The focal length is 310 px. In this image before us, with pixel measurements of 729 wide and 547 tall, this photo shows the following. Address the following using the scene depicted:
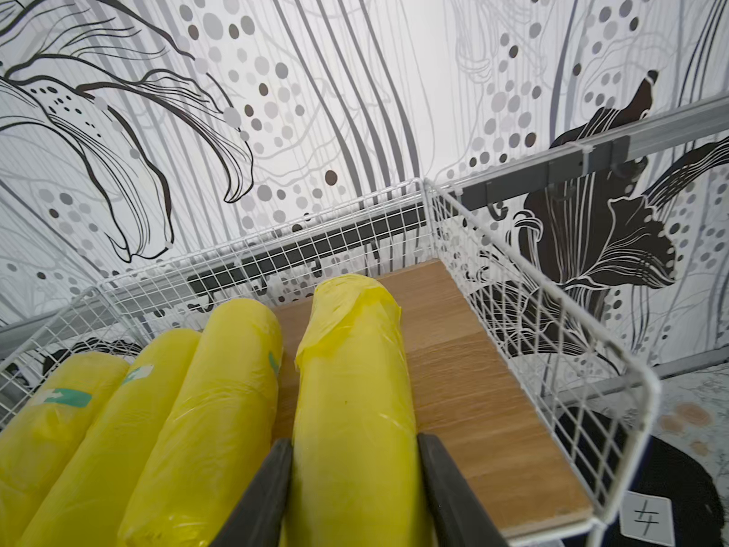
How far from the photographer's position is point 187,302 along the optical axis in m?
0.42

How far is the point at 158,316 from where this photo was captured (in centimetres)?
42.1

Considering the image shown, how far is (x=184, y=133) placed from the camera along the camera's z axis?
31.4 cm

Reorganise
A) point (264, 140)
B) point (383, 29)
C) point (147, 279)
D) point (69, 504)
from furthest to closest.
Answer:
point (147, 279), point (264, 140), point (383, 29), point (69, 504)

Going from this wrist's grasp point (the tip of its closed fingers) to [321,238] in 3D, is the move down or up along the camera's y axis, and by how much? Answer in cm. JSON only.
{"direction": "up", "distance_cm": 9.2}

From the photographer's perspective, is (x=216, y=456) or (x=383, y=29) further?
(x=383, y=29)

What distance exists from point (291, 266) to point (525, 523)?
34.2 cm

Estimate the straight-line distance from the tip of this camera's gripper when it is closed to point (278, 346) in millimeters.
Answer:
130

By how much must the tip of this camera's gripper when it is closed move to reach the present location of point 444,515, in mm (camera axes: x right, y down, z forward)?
(21, -2, -28)

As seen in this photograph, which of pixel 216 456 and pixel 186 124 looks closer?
pixel 216 456

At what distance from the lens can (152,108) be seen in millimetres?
299

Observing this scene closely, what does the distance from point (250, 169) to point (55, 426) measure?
26.3 cm

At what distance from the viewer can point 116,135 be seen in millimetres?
306

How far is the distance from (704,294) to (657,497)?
13.01 inches

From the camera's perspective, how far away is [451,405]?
0.17 m

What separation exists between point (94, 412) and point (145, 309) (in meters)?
0.27

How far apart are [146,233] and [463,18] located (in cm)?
40.5

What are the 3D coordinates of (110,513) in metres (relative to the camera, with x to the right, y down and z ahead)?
(-0.106, 0.093, 0.122)

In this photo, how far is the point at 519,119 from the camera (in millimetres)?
352

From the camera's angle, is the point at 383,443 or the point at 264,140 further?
the point at 264,140

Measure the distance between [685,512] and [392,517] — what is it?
0.51 metres

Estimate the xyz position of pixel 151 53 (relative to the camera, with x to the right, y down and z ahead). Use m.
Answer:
(-0.198, -0.191, 0.278)

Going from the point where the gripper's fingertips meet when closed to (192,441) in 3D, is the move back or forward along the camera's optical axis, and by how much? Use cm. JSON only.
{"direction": "forward", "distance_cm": 3.1}

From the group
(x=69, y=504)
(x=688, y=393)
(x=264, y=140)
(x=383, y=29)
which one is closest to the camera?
(x=69, y=504)

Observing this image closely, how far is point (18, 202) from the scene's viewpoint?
1.062ft

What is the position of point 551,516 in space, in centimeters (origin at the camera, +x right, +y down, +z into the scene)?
(7.2, 8.8, 12.1)

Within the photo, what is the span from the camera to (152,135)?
31.1cm
